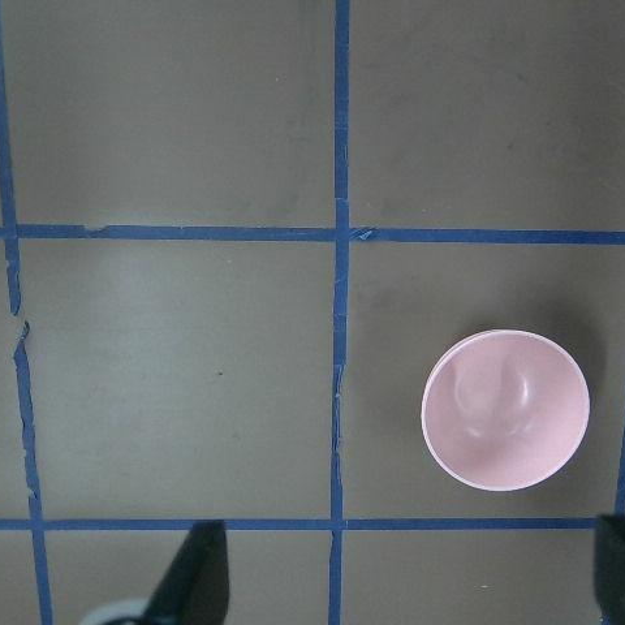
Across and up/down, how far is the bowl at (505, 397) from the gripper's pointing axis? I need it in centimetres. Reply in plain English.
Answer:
In the tool frame, pointing the fingers straight at the bowl at (505, 397) calls for a shift of 9.9 cm right and 4.0 cm down.
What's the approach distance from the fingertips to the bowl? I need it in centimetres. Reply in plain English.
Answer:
Moving straight along its axis, the tool tip reaches the level of the bowl after 31.5 cm.
